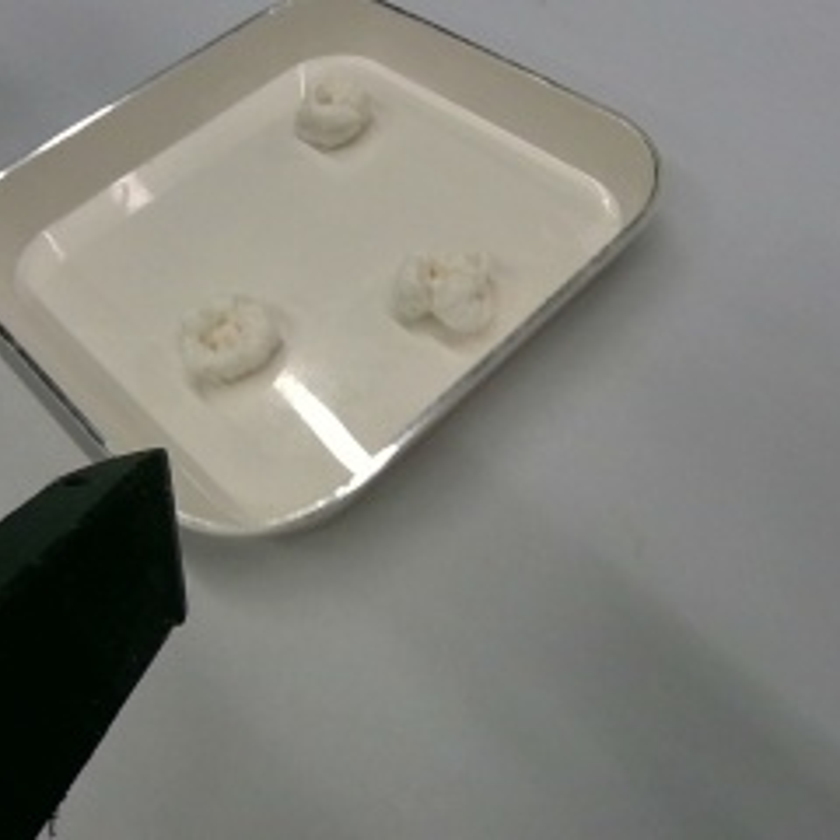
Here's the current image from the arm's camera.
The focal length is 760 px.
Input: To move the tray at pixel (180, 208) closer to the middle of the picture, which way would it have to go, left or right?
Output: Right.
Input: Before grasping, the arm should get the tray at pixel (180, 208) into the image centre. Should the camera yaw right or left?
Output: Left.
